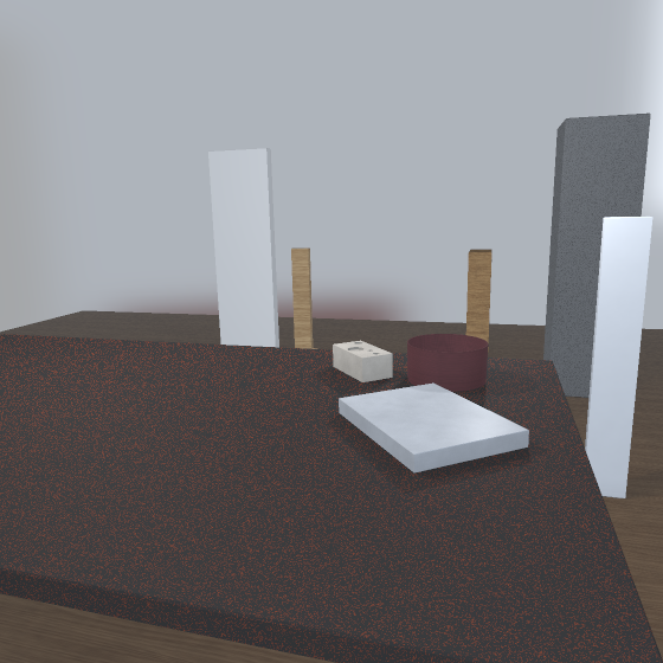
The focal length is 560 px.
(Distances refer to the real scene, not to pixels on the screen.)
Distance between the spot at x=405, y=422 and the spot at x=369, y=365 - 28.8 centimetres
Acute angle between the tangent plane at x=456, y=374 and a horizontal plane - 89°
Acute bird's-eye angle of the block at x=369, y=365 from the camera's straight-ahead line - 26°
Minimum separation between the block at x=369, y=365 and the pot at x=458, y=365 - 2.9 centimetres
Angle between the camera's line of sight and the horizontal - 12°
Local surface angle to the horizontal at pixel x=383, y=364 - 90°
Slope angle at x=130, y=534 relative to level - 0°
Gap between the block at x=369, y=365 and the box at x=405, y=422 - 13.4 centimetres
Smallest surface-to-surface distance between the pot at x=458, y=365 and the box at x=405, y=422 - 3.6 centimetres
